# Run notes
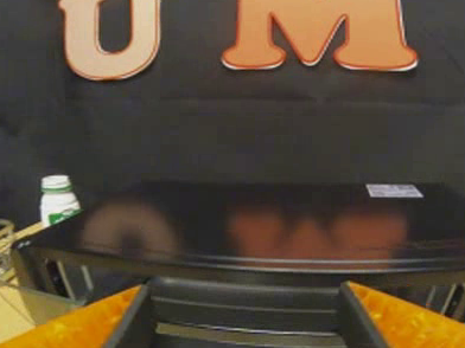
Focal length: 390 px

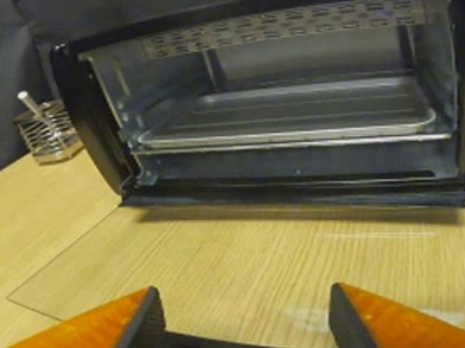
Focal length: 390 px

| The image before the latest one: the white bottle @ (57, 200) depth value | 52.3cm |
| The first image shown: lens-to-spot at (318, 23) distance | 71.9cm |
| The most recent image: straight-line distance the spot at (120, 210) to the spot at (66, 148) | 32.0cm |
